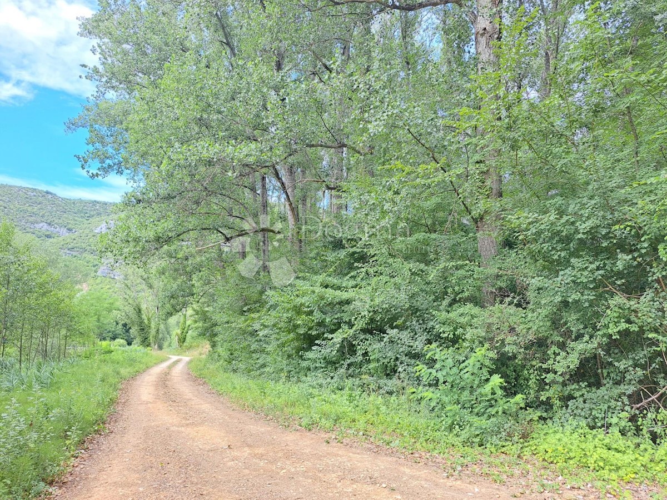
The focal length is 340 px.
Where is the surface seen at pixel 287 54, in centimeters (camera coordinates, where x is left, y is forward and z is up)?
(171, 1271, 722)

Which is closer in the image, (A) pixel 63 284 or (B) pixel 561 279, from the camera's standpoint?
(B) pixel 561 279

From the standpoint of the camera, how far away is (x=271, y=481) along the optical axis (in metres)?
4.09

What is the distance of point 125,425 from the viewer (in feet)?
23.4

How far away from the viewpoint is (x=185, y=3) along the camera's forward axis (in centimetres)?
1138

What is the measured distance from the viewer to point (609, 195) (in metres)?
5.16

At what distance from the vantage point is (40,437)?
493 cm

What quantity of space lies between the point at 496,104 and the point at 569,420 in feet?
17.1

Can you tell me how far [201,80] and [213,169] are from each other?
2.77 meters

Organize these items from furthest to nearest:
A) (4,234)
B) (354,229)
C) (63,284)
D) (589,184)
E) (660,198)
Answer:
(63,284)
(4,234)
(354,229)
(589,184)
(660,198)

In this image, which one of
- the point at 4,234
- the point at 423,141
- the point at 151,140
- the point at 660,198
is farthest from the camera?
the point at 4,234

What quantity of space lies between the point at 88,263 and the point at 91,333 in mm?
30277

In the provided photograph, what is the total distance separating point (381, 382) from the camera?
7.58m

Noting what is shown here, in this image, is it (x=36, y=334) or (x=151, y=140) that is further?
(x=36, y=334)

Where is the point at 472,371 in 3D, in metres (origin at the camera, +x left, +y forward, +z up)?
(-2.37, 5.88, -2.08)

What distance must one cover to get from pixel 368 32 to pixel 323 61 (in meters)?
2.23

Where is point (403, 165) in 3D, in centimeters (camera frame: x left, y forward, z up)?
(-150, 739, 181)

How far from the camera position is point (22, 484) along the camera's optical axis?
3857mm

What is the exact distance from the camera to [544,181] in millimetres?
6258

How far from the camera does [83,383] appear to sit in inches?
420

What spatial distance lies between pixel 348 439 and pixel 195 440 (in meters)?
2.64

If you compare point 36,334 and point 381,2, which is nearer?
point 381,2

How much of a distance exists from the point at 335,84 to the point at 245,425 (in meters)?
8.68
